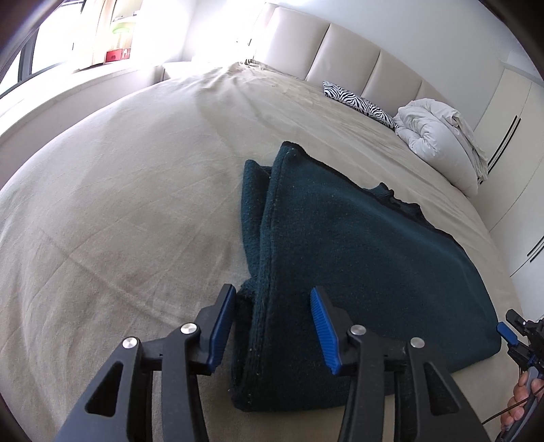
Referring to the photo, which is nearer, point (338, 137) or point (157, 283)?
point (157, 283)

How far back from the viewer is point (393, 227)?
224mm

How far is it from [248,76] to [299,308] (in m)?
0.98

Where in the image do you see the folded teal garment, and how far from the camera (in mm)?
(357,265), 160 mm

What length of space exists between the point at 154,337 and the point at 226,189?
142 mm

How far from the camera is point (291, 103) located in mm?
532

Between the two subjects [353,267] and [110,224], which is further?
[353,267]

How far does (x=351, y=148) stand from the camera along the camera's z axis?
42.8 cm

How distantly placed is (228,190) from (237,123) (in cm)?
17.9

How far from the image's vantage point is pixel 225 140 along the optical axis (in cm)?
25.1

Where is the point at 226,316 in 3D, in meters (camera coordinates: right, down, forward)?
(-0.020, 0.039, 0.089)

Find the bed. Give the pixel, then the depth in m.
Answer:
(119, 204), 0.134 m

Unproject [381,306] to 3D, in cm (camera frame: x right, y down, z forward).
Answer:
(9.1, 6.0, 14.2)

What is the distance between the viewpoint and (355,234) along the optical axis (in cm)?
18.6

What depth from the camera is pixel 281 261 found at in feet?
0.45

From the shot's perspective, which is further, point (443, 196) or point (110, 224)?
point (443, 196)

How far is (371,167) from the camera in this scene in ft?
1.30

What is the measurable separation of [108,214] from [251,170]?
0.459 feet

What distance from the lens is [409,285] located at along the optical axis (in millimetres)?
166
